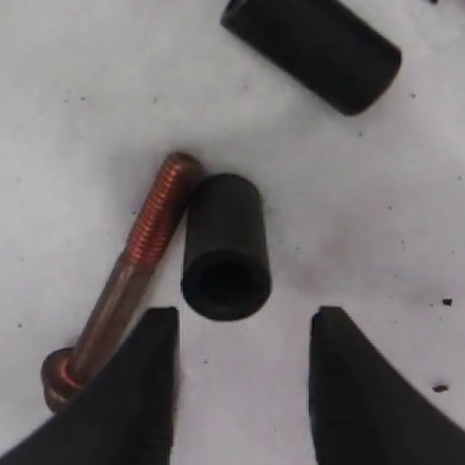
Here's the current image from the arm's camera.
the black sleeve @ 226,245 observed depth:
0.12 meters
